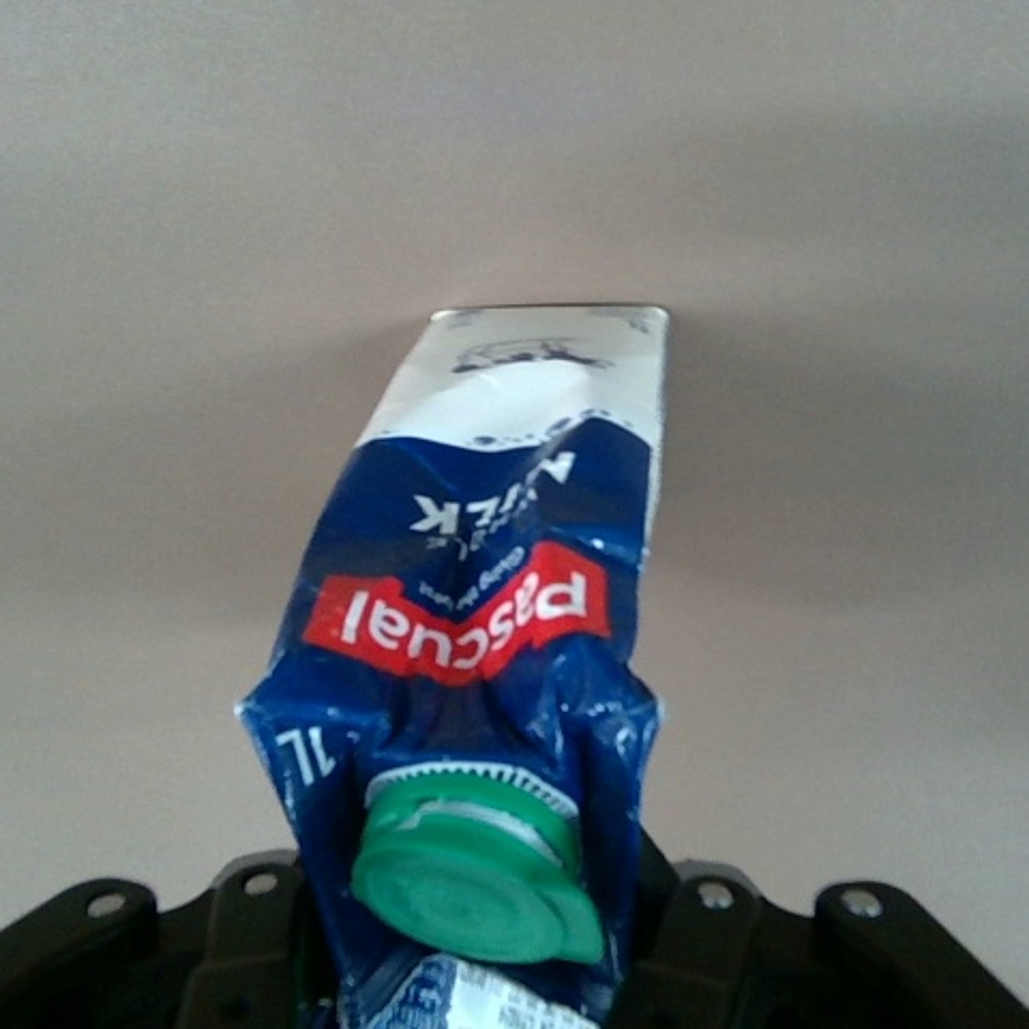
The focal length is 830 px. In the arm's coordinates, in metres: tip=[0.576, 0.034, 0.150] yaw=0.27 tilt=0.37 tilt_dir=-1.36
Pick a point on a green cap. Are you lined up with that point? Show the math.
Green cap: at (472, 871)
Where the gripper would land: (520, 492)
Error right in the picture: about 0.003 m
Error up in the picture: about 0.045 m (as if seen from straight overhead; perspective puts the point's pixel below the landing spot)
Picture right, in the arm's axes = (cos(yaw), sin(yaw)) = (cos(0.27), sin(0.27)) = (0.964, 0.267)
Picture up, in the arm's axes = (-sin(yaw), cos(yaw)) = (-0.267, 0.964)
Move = error right * picture right + error up * picture up = 0.003 * (0.964, 0.267) + 0.045 * (-0.267, 0.964) = (-0.009, 0.044) m
New position = tip + move = (0.576, 0.034) + (-0.009, 0.044) = (0.567, 0.078) m
Length of the move = sqrt((-0.009)^2 + 0.044^2) = 0.045 m
Lined up (within 0.02 m)? 0.045 >= 0.02, so no
